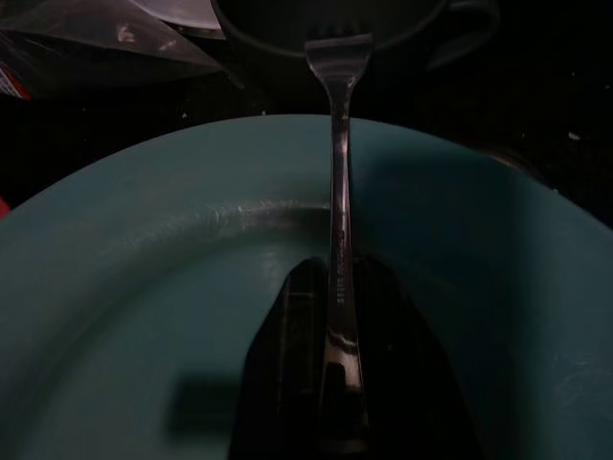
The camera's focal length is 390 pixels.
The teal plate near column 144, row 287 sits 123 mm from the camera.
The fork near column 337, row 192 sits 105 mm from the camera.
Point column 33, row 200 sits 117 mm from the camera.
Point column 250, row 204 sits 122 mm from the camera.
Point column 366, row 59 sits 126 mm from the camera.
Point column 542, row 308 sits 104 mm from the camera.
